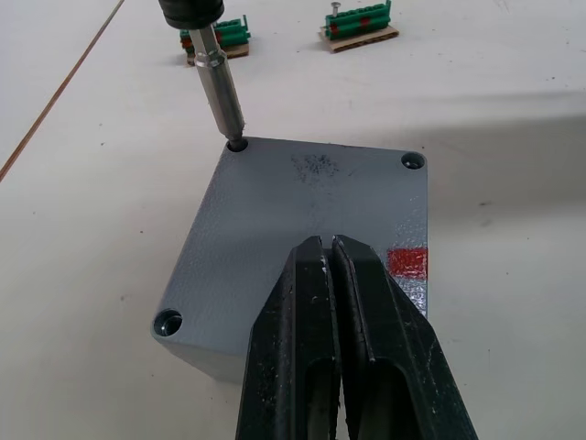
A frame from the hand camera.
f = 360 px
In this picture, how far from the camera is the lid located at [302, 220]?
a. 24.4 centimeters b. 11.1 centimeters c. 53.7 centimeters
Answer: b. 11.1 centimeters
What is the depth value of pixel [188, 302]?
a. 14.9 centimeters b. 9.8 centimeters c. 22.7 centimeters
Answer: b. 9.8 centimeters
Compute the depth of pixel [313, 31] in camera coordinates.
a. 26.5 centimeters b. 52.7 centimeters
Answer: a. 26.5 centimeters
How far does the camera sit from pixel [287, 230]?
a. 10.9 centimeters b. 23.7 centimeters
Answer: a. 10.9 centimeters
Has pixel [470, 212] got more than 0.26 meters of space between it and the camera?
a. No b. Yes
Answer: a. No
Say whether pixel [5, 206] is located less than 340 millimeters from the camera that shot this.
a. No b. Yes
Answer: b. Yes
